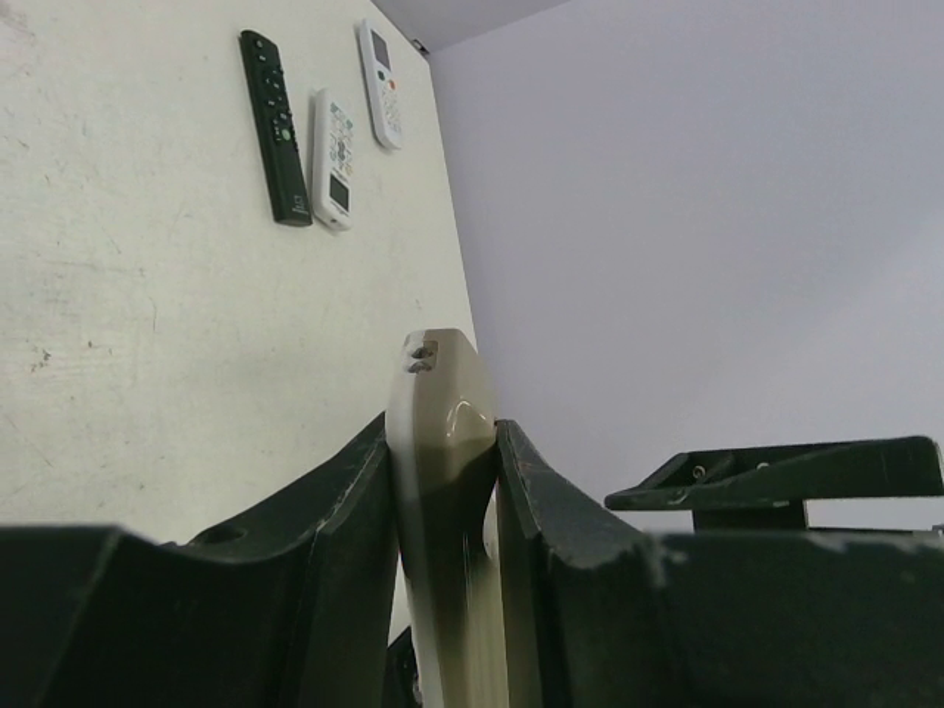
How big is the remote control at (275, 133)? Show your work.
True span ≈ 15.3 cm
Edge pixels: (256, 32), (294, 225)
Span in pixels = √((294 − 256)² + (225 − 32)²) = 197 px
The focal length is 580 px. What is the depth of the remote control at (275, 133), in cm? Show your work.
Depth = focal length × true span ÷ span in pixels = 580 × 15.3 ÷ 197 = 45.0 cm
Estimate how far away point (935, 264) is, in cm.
69.5
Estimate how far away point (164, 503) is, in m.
0.321
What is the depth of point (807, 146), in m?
0.734
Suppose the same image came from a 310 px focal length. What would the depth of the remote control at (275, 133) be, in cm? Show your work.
Depth = focal length × true span ÷ span in pixels = 310 × 15.3 ÷ 197 = 24.1 cm
